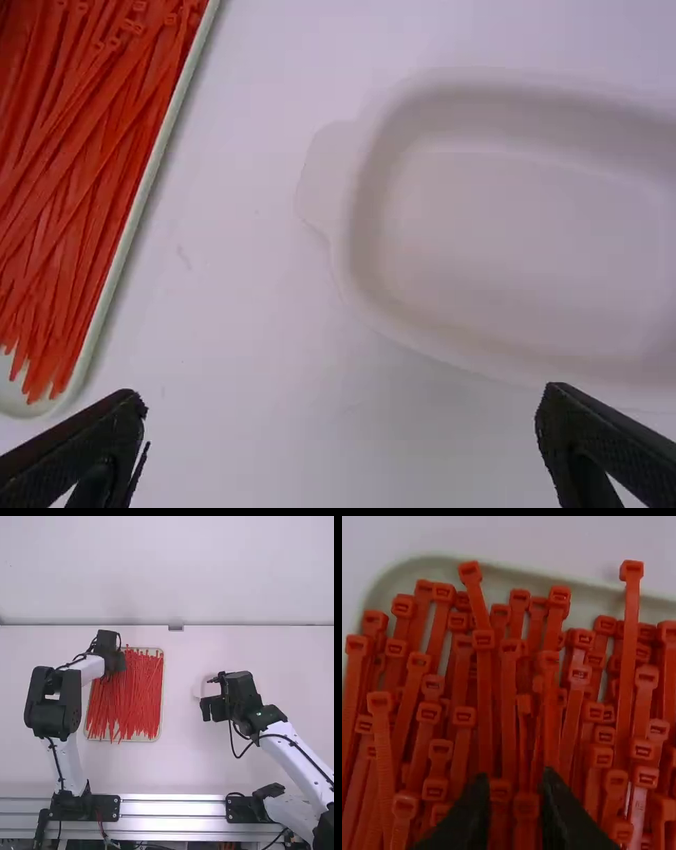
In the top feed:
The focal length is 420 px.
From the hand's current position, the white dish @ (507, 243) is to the right.
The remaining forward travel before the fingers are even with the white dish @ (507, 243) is 14.2 cm.
